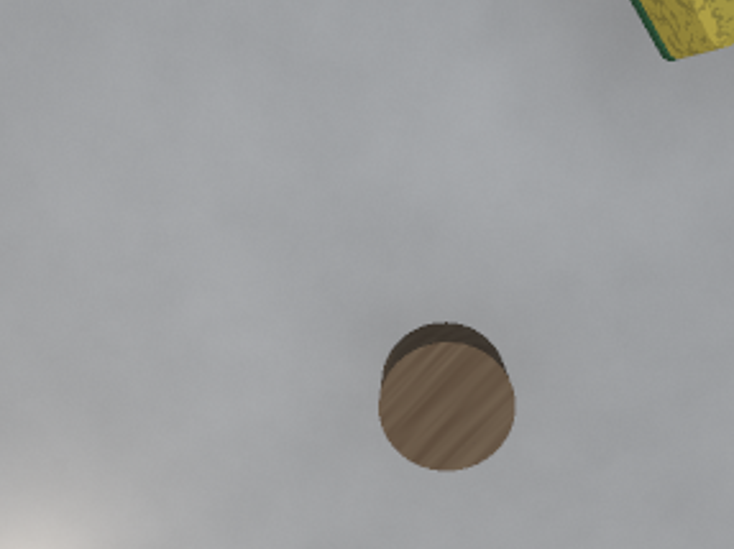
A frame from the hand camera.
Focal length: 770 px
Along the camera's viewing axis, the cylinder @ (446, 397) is 20.3 centimetres out.
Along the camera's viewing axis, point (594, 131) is 20.9 centimetres out.
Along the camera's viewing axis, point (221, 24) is 21.0 centimetres out.
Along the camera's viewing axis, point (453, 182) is 21.4 centimetres out.
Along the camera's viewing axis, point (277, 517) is 23.6 centimetres out.
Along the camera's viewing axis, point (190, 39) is 21.1 centimetres out.
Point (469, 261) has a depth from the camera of 21.8 centimetres.
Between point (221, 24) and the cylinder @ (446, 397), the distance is 11.6 centimetres.
